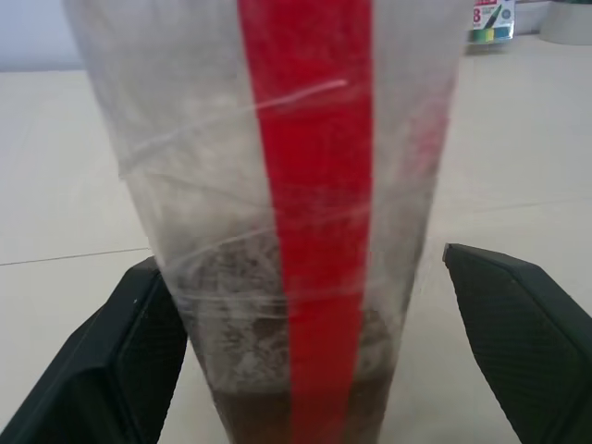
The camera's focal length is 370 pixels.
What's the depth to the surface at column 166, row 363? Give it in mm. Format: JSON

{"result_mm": 72}

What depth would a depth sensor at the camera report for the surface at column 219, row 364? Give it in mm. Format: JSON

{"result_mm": 67}

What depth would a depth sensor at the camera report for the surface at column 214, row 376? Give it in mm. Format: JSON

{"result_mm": 70}

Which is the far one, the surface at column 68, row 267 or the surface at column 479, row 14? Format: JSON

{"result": "surface at column 479, row 14"}

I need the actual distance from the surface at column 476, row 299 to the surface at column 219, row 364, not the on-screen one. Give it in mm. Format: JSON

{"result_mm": 59}

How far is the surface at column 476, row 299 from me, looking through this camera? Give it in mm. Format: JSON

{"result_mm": 84}

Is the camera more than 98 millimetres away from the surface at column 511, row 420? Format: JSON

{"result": false}

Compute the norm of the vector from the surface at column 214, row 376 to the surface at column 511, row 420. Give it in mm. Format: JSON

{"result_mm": 59}

